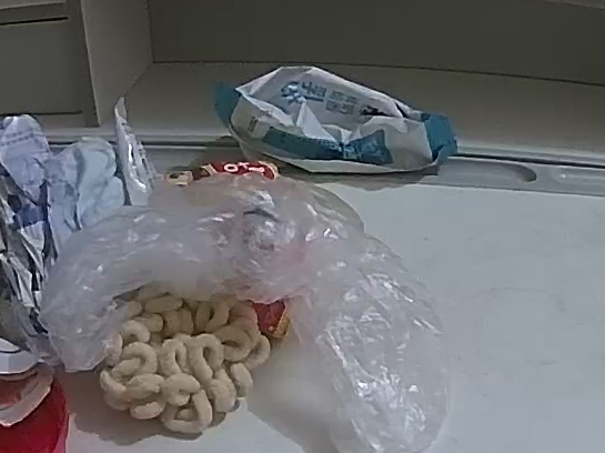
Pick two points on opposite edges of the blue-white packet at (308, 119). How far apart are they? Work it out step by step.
Physical size ≈ 15.5 cm
Opposite edges: (213, 93), (449, 158)
Size in the image = √((449 - 213)² + (158 - 93)²) = 245 px
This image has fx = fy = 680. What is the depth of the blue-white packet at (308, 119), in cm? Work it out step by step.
Distance = focal length · physical size / size in the image = 680 · 15.5 / 245 = 43.0 cm
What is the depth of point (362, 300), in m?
0.28
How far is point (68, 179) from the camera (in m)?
0.30
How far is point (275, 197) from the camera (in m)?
0.27
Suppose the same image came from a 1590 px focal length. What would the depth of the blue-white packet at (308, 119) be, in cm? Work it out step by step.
Distance = focal length · physical size / size in the image = 1590 · 15.5 / 245 = 100.6 cm
